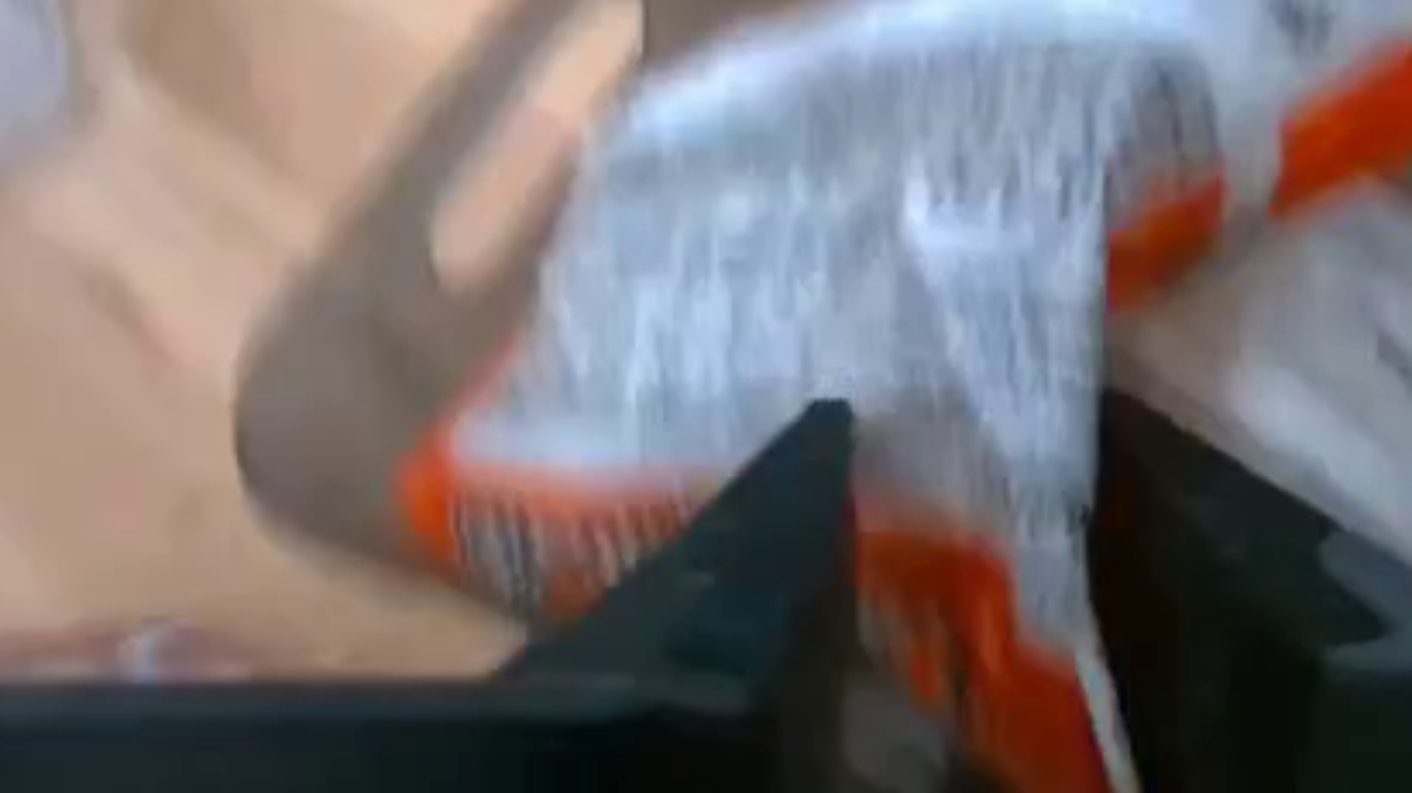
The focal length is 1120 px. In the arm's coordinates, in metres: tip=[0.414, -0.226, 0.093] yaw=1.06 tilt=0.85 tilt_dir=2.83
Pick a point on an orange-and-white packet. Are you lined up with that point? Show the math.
Orange-and-white packet: at (925, 255)
Where the gripper would land if lowered vertically: (957, 459)
Error right in the picture ≈ -0.001 m
Error up in the picture ≈ 0.017 m
Picture right, in the arm's axes = (cos(yaw), sin(yaw)) = (cos(1.06), sin(1.06)) = (0.489, 0.872)
Picture up, in the arm's axes = (-sin(yaw), cos(yaw)) = (-0.872, 0.489)
Move = error right × picture right + error up × picture up = -0.001 × (0.489, 0.872) + 0.017 × (-0.872, 0.489) = (-0.015, 0.007) m
Goal = tip + move = (0.414, -0.226) + (-0.015, 0.007) = (0.399, -0.219) m
Length of the move = √((-0.015)² + 0.007²) = 0.017 m
Lined up (within 0.02 m)? 0.017 < 0.02, so yes
